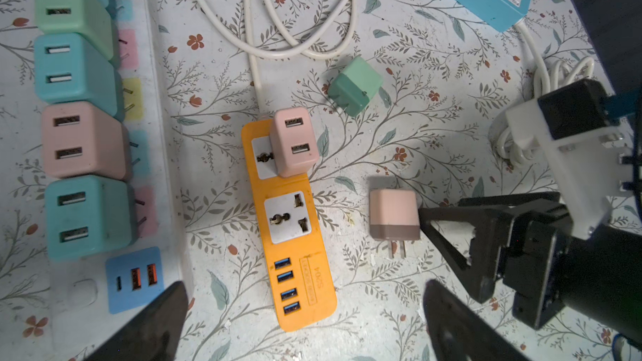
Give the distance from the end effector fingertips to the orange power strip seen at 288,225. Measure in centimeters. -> Approx. 10.0 cm
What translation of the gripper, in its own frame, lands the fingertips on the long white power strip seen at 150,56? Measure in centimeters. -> 12.9 cm to the left / 6.9 cm up / 15.2 cm forward
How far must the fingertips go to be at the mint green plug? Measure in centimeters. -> Approx. 19.4 cm
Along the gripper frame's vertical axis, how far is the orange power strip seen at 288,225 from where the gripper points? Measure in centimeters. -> 4.6 cm down
